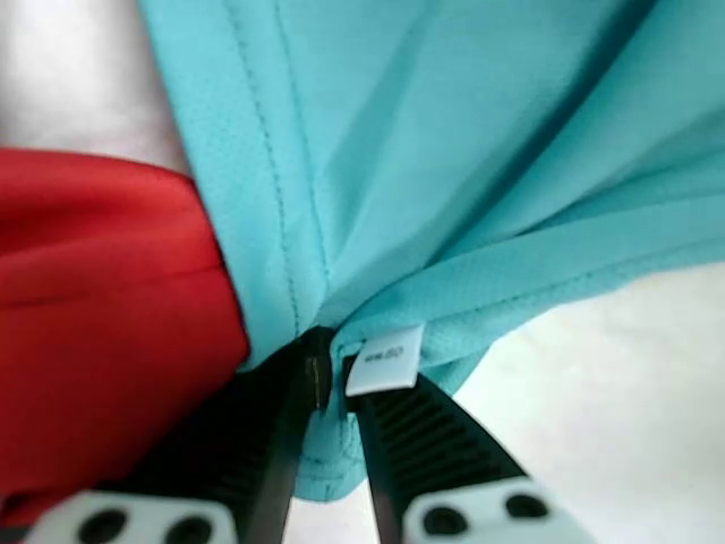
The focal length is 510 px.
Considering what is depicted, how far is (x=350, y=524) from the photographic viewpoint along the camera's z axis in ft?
0.520

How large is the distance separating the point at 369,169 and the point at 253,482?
0.215ft

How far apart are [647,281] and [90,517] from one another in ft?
0.399

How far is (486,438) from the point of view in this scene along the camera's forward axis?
9.0 cm

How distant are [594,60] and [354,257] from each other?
2.53 inches

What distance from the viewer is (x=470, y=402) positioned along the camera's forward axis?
0.138m

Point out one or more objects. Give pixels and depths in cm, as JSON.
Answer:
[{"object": "small white tag", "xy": [385, 360], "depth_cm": 11.2}]

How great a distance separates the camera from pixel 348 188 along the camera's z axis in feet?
0.369

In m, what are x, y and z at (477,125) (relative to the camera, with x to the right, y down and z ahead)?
(0.024, -0.030, 0.108)

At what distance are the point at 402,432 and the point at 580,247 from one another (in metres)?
0.056

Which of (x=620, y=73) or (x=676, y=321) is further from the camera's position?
(x=676, y=321)

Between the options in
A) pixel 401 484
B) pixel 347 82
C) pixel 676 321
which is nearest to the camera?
pixel 401 484

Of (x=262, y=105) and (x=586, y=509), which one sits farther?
(x=586, y=509)

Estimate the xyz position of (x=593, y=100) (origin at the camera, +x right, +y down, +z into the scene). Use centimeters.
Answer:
(4.7, -3.5, 10.5)

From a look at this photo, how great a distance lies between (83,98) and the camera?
0.357ft

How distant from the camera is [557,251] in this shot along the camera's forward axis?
113mm

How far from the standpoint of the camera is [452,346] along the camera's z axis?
11.9 centimetres

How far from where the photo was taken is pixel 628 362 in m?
0.132
